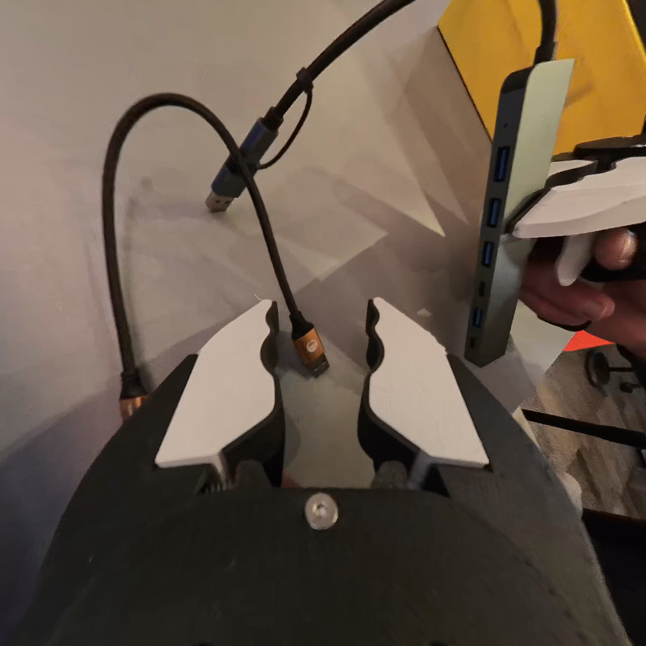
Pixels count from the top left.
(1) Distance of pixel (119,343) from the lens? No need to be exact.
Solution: About 5 inches.
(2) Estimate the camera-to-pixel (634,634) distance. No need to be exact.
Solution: About 7 inches.
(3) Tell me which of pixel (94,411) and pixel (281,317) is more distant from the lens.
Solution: Pixel (281,317).
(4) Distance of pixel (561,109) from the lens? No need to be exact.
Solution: About 4 inches.
